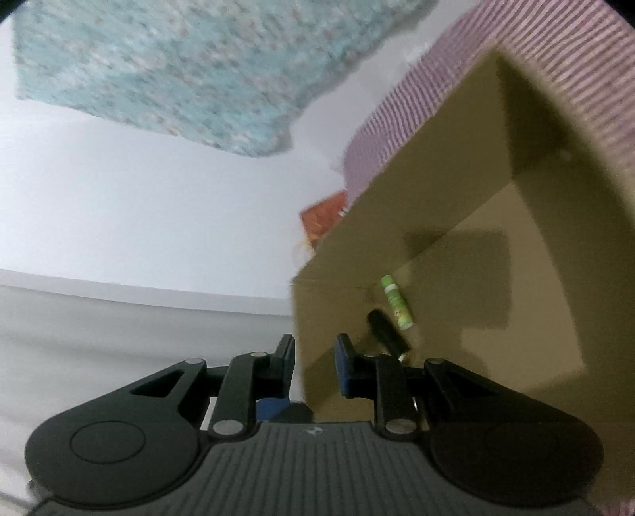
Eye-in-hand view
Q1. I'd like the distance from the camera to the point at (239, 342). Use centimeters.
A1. Around 108.9 cm.

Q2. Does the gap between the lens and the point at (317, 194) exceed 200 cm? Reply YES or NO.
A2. NO

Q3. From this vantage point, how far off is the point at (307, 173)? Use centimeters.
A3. 105.8 cm, roughly.

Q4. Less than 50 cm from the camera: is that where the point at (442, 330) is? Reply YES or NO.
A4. YES

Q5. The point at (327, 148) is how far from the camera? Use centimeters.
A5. Roughly 106.6 cm from the viewpoint.

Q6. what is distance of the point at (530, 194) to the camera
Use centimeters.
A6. The point at (530, 194) sits about 18.1 cm away.

